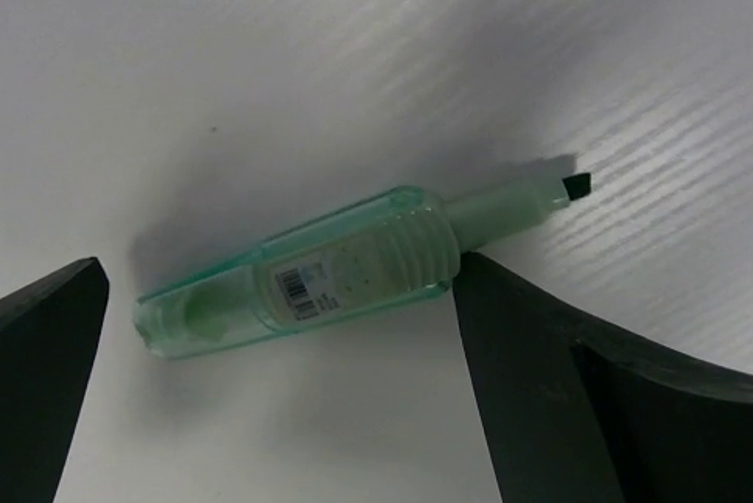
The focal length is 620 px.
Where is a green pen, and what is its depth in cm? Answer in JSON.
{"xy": [385, 251], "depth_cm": 14.4}
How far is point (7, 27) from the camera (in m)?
0.153
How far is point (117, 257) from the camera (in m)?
0.171
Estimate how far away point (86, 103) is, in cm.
15.6
